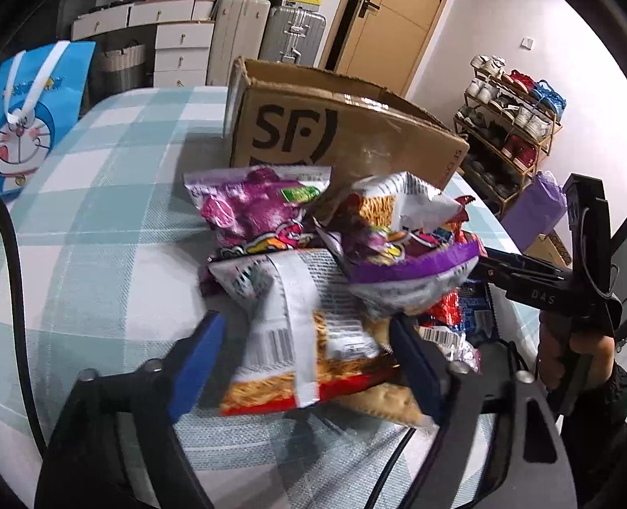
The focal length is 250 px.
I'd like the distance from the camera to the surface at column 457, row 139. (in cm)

20.6 centimetres

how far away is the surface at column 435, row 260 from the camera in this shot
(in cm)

10.3 centimetres

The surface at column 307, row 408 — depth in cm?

14.0 centimetres

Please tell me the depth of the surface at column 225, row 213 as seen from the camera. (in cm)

15.5 centimetres

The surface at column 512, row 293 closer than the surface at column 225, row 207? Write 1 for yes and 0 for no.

0

